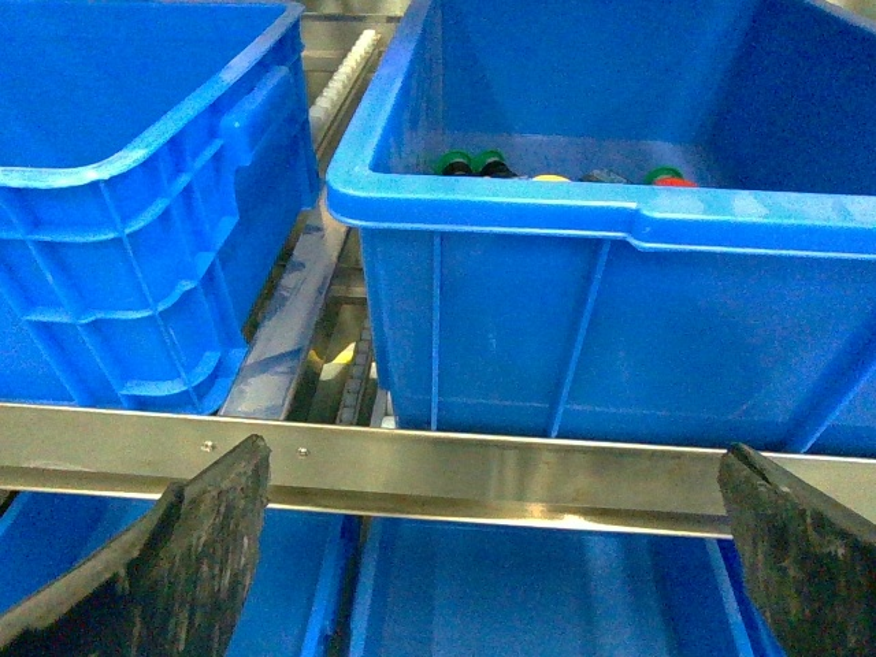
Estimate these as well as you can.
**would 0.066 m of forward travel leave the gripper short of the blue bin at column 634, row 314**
yes

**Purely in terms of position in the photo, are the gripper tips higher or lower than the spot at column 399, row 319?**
lower

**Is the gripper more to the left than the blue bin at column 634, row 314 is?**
yes

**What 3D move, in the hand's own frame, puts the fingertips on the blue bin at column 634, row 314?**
0.077 m to the right, 0.040 m down and 0.132 m forward

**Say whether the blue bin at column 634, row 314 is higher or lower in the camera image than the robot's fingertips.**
higher

